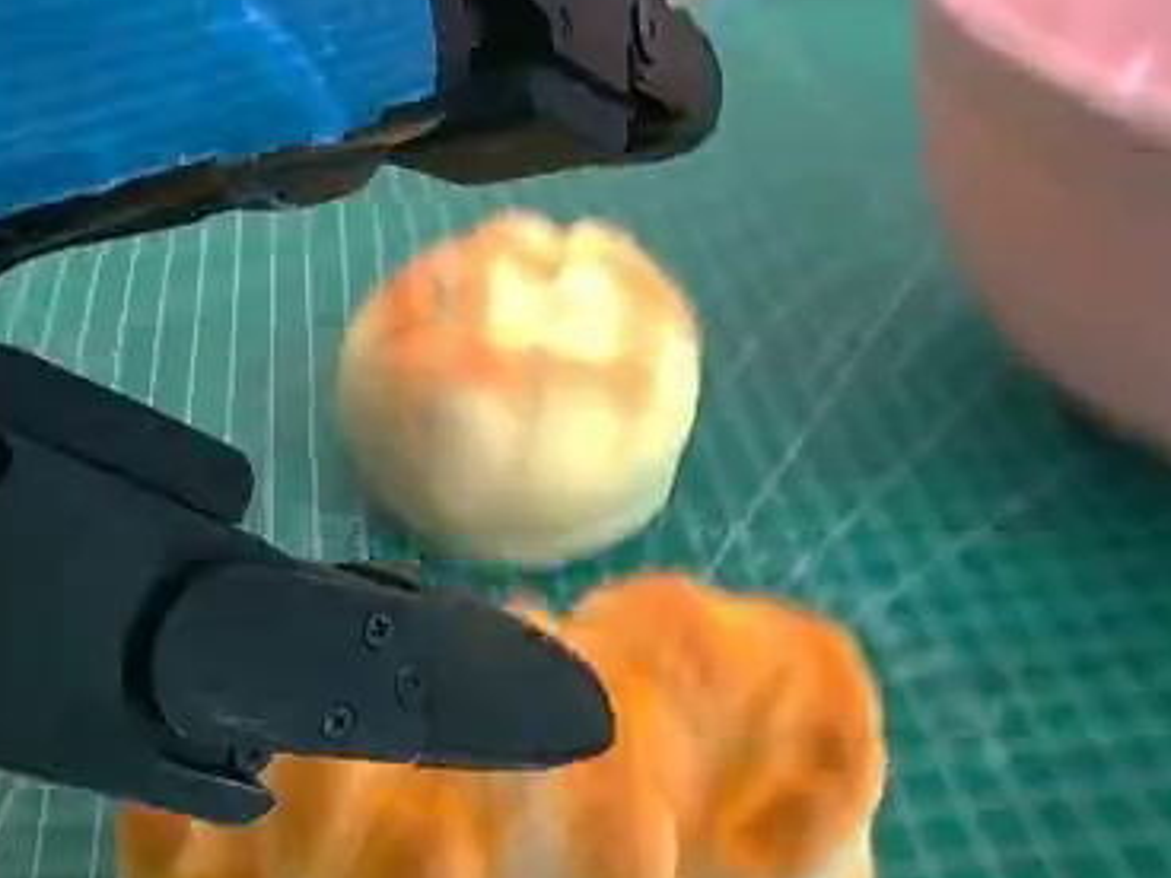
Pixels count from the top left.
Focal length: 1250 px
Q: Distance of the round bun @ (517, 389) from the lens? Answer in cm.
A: 23.0 centimeters
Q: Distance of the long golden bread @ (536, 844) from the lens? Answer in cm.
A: 16.2 centimeters
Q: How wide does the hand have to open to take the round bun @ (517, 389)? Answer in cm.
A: 7.1 centimeters
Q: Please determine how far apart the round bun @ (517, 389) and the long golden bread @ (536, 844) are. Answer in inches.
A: 3.6 inches
